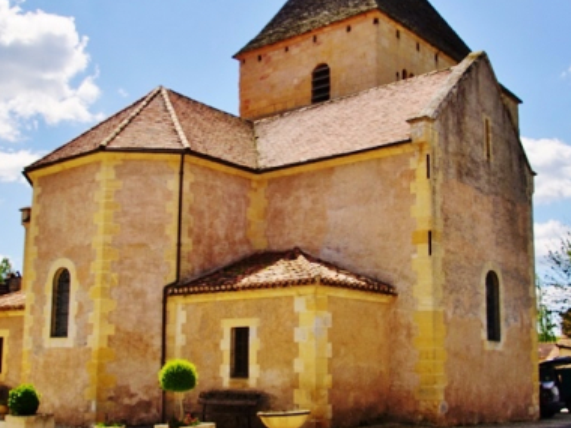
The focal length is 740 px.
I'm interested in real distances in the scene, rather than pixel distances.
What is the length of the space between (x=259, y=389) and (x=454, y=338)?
5.68 metres

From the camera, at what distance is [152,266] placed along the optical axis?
2088 cm

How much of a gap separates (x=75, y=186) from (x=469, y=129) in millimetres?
11885

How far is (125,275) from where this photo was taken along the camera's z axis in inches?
810

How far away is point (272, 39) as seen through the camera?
3095cm

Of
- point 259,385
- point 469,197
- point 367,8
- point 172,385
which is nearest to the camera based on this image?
point 172,385

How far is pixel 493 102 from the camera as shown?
24175 millimetres

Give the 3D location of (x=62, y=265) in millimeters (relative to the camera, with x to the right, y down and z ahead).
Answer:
(-6405, 1462, 21418)

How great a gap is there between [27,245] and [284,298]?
10.2 meters

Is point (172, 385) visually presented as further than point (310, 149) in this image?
No

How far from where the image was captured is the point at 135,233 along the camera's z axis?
21.0 m

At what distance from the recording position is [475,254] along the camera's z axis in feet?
72.8

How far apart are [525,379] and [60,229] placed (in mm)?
15502

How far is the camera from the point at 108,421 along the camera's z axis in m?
19.7

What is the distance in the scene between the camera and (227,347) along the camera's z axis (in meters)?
19.4

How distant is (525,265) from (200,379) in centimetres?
1222

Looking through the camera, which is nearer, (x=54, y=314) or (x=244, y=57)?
(x=54, y=314)

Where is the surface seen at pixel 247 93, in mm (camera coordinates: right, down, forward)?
(-1618, -5093, 31521)

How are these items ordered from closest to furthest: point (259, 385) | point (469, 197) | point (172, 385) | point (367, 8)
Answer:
point (172, 385)
point (259, 385)
point (469, 197)
point (367, 8)

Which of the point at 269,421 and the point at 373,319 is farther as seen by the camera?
the point at 373,319

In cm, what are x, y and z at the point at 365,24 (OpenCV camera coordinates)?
(304, -715, 2811)

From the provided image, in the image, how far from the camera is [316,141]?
937 inches

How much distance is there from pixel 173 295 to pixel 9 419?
5.30 metres
